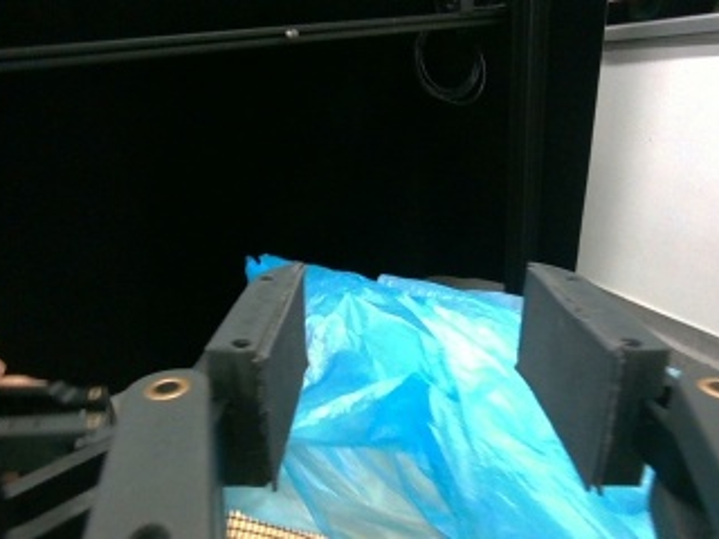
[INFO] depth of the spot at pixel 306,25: 1.15m.
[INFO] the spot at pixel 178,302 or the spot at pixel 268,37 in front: The spot at pixel 268,37.
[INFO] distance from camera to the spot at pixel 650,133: 1.41m.
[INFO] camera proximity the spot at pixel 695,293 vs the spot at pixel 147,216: The spot at pixel 147,216.
